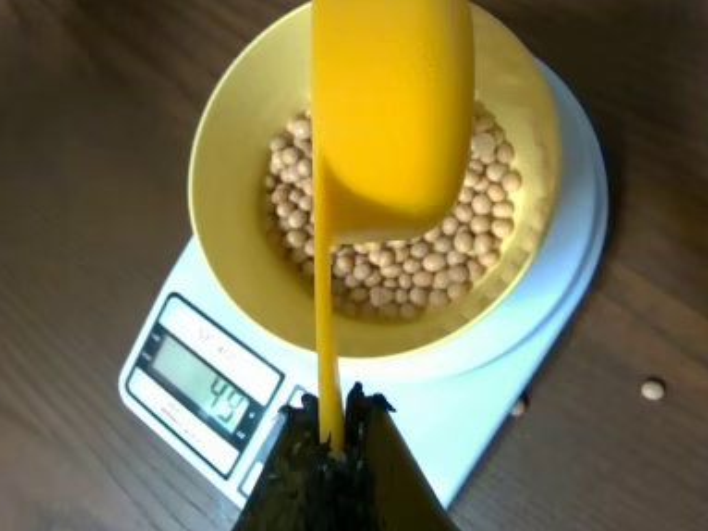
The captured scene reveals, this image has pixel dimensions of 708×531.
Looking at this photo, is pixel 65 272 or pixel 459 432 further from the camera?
pixel 65 272

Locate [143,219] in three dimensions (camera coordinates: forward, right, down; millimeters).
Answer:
(304, -109, -24)

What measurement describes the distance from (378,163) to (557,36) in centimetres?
18.9

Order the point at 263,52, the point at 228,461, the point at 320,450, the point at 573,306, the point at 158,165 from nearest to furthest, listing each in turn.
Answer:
the point at 320,450, the point at 263,52, the point at 573,306, the point at 228,461, the point at 158,165

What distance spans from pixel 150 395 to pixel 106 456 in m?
0.051

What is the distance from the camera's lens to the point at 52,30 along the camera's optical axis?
33.7cm

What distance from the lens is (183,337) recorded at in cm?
26.7

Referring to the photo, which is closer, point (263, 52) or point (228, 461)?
point (263, 52)

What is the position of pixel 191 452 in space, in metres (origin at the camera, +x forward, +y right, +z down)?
(0.266, -0.072, 0.083)

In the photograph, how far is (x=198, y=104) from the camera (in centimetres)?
30.2

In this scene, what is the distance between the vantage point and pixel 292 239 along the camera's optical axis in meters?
0.219

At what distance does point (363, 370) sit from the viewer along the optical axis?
0.236m

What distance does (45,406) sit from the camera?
1.017 ft

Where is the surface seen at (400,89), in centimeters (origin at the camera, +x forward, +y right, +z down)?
(10.2, 0.8, -3.0)

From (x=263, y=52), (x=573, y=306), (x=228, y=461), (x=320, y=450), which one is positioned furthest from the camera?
(x=228, y=461)

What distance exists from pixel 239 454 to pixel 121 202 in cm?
14.5

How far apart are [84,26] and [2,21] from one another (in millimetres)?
66

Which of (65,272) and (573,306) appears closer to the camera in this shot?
(573,306)

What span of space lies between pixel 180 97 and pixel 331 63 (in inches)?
9.00

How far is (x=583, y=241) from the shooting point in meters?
0.208

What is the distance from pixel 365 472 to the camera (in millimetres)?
72

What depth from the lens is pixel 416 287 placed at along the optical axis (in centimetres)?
21.3

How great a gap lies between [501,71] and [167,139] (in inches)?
7.35
